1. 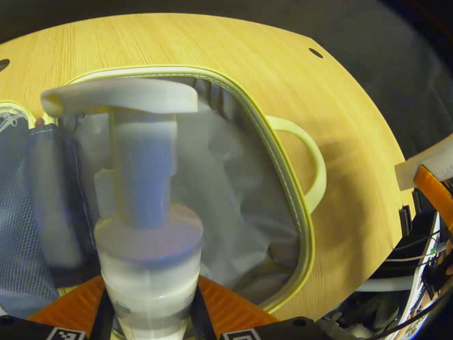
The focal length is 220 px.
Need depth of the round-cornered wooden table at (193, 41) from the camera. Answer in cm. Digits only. 34.2
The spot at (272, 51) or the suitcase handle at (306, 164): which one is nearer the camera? suitcase handle at (306, 164)
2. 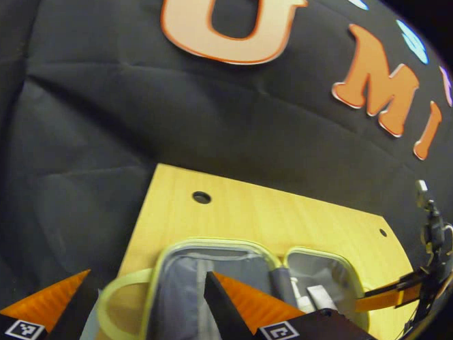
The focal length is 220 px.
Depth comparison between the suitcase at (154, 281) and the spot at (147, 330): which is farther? suitcase at (154, 281)
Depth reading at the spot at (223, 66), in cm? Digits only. 47.8
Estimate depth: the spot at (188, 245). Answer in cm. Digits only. 36.5
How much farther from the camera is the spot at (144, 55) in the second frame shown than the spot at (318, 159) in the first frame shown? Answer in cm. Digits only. 12.5
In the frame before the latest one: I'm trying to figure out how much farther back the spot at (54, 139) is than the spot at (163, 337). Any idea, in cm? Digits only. 6.5
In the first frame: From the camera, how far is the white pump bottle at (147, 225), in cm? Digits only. 7.5
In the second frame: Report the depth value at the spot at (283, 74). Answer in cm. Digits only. 48.1
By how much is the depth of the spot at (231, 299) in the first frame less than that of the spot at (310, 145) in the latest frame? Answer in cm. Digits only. 54.0
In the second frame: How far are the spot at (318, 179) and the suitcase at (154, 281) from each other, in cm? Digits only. 65.0
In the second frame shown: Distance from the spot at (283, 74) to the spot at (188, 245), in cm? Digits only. 48.4
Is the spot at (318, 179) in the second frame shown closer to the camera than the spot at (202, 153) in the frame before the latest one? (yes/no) No.
